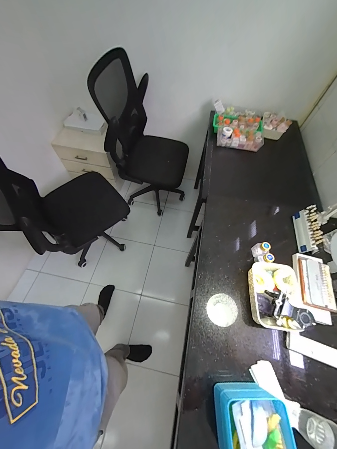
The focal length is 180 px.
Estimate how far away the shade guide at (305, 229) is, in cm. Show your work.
Edge pixels: (305, 207), (314, 253)
Real size ≈ 18.0 cm
Size in pixels = √((314 − 305)² + (253 − 207)²) = 47 px
Depth = focal length × real size ÷ size in pixels = 180 × 18.0 ÷ 47 = 68.9 cm
